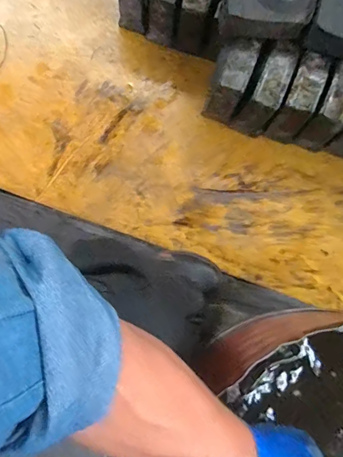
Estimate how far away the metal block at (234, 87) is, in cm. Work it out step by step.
Opposite edges: (244, 40), (213, 120)
Actual span ≈ 19.7 cm
Apparent span = sqrt((244 - 213)^2 + (120 - 40)^2) = 86 px
Focal length ≈ 390 px
Depth = focal length * actual span / apparent span = 390 * 19.7 / 86 = 89.3 cm
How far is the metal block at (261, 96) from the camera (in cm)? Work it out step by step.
Opposite edges: (293, 47), (244, 133)
Actual span ≈ 22.9 cm
Apparent span = sqrt((293 - 244)^2 + (133 - 47)^2) = 99 px
Depth = focal length * actual span / apparent span = 390 * 22.9 / 99 = 90.2 cm
